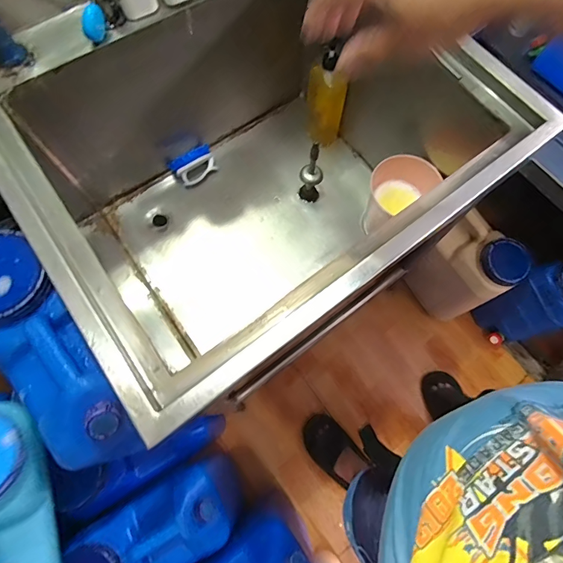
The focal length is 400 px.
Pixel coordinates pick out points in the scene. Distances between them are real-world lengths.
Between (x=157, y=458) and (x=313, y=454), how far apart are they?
20.22 inches

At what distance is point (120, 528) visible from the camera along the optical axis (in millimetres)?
879

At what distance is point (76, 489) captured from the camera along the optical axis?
863 millimetres

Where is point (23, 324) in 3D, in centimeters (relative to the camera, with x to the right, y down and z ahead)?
(-32.1, 5.2, 51.9)

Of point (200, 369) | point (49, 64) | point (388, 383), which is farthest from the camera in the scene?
point (388, 383)

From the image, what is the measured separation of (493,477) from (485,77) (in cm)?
59.3

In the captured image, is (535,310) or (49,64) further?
(535,310)

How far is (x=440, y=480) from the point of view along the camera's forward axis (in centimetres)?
34.6

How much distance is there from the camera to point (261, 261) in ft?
3.178

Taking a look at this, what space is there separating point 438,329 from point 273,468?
0.710m

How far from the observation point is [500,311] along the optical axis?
1.206 meters

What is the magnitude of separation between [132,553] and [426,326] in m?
1.046

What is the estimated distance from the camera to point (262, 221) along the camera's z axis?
98.8 cm

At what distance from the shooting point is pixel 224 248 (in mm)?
978

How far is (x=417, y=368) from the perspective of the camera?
1.371 meters

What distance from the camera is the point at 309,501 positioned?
4.082 feet

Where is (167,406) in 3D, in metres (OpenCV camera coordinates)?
(-0.122, 0.134, 0.450)

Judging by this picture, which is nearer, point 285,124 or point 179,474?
point 179,474

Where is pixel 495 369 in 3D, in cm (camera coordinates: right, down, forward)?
(73.2, 29.5, 135.6)

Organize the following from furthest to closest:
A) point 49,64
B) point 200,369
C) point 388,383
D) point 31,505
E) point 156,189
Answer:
1. point 388,383
2. point 156,189
3. point 49,64
4. point 31,505
5. point 200,369

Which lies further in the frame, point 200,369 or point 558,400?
point 200,369

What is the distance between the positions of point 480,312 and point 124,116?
3.976 ft

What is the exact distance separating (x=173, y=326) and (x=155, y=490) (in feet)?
1.182
